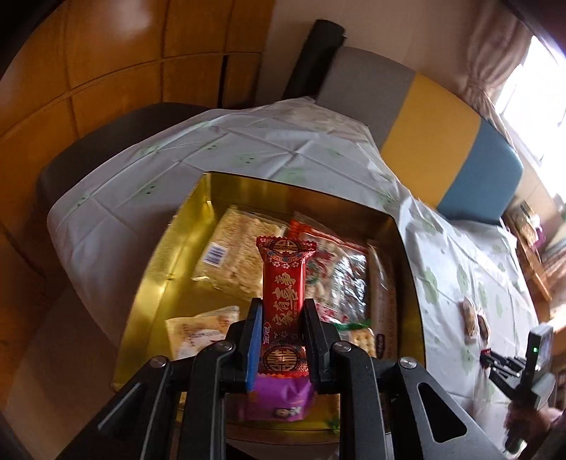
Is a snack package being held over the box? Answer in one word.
Yes
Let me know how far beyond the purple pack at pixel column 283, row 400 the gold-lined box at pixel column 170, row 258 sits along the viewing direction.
3.1 inches
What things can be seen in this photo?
A box of packaged snacks, a red wrapped bar, a bed with a floral sheet, a striped cushion or panel, wooden paneling, and black grippers are in view.
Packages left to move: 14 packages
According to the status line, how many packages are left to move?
14 packages
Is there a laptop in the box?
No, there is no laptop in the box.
